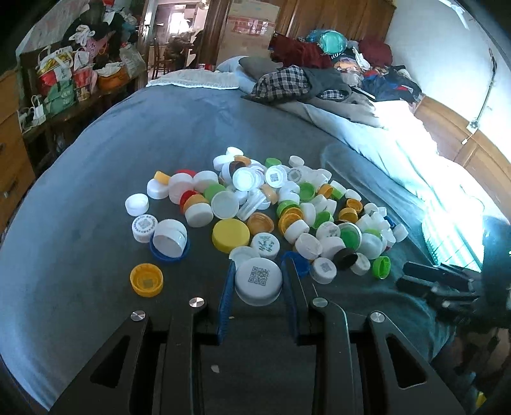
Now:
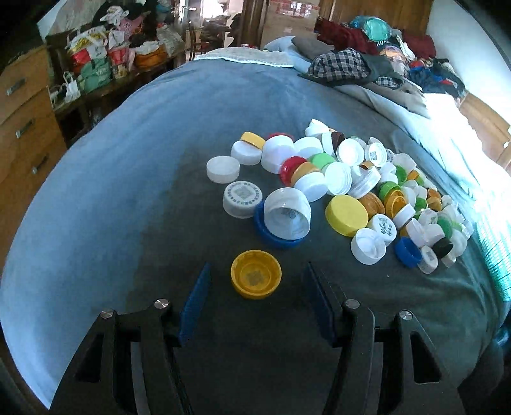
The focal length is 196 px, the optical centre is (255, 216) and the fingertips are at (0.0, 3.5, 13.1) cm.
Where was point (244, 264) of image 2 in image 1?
[141, 273]
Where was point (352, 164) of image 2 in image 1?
[248, 189]
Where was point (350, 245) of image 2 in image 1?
[228, 260]
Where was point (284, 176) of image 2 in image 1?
[181, 206]
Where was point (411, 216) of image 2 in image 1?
[301, 232]
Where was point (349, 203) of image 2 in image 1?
[229, 226]
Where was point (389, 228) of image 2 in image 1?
[270, 244]
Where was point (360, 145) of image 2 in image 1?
[258, 170]
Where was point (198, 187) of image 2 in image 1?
[120, 220]
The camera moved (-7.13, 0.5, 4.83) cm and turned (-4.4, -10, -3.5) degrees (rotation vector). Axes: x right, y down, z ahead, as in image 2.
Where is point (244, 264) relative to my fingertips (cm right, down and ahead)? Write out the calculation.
Match in image 1: (141, 273)
Lens distortion: too large to triangulate
Estimated depth ≈ 11.6 cm
Right of the camera = (x − centre x) × depth ÷ focal length = (244 − 255) × 11.6 ÷ 196 = -0.7 cm
Down from the camera = (y − centre y) × depth ÷ focal length = (264 − 216) × 11.6 ÷ 196 = 2.8 cm
From the fingertips = (right, down, depth) − fingertips = (-0.7, 2.8, 11.6) − (0.0, 3.5, 13.1) = (-0.7, -0.7, -1.5) cm
Between the fingers? yes
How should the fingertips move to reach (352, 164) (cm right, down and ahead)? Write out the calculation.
Match in image 1: (248, 189)
Lens distortion: too large to triangulate
Estimated depth ≈ 18.6 cm
Right of the camera ≈ 10.2 cm
Down from the camera ≈ -5.5 cm
From the fingertips = (right, down, depth) − fingertips = (10.2, -5.5, 18.6) − (0.0, 3.5, 13.1) = (10.2, -9.0, 5.5) cm
Between the fingers? no
